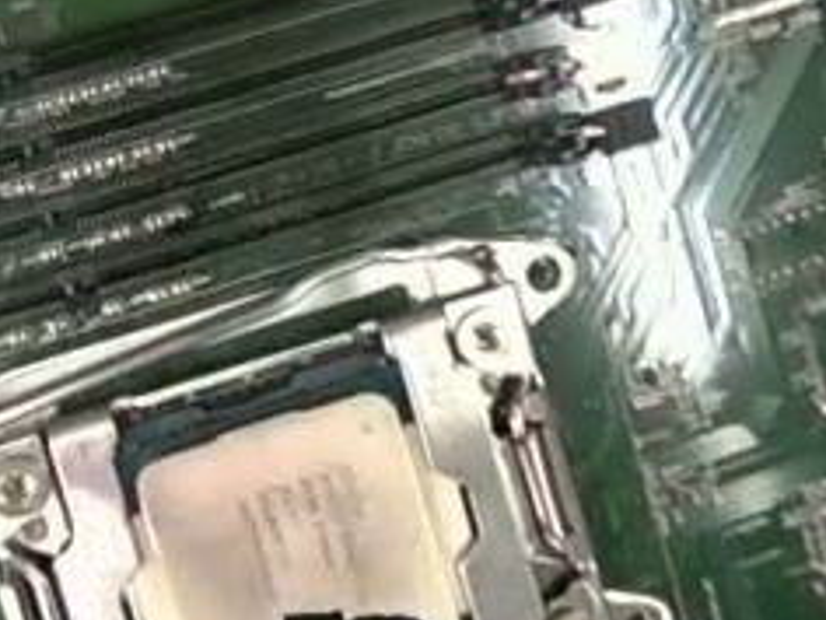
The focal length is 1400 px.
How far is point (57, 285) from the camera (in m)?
0.198
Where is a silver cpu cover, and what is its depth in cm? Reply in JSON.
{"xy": [369, 464], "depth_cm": 19.6}
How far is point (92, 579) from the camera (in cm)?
19.4
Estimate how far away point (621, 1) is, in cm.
20.6
